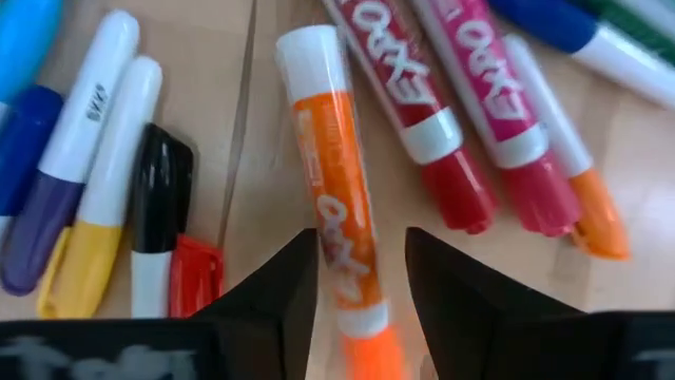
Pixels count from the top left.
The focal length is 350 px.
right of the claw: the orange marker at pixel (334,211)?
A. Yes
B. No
B
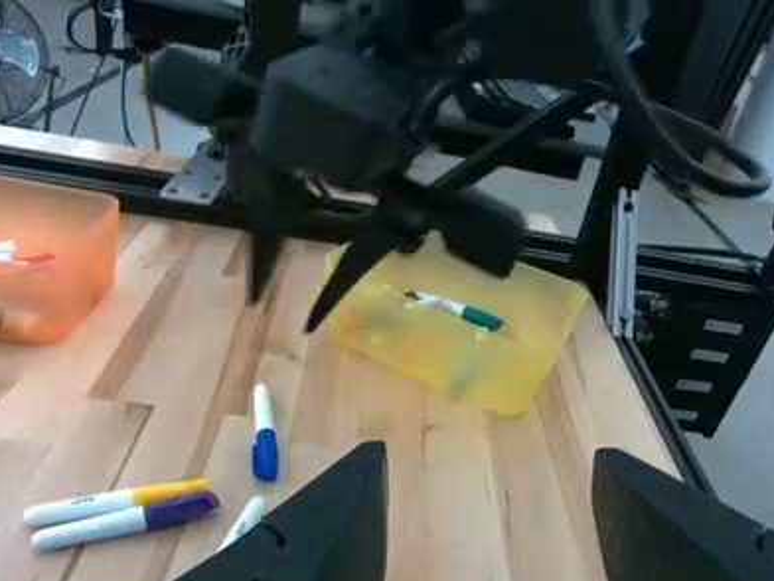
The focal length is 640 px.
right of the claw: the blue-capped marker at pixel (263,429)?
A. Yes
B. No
B
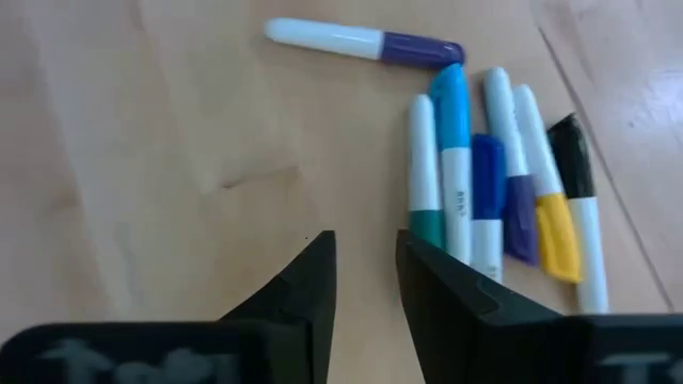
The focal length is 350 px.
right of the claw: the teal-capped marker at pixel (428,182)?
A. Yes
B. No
A
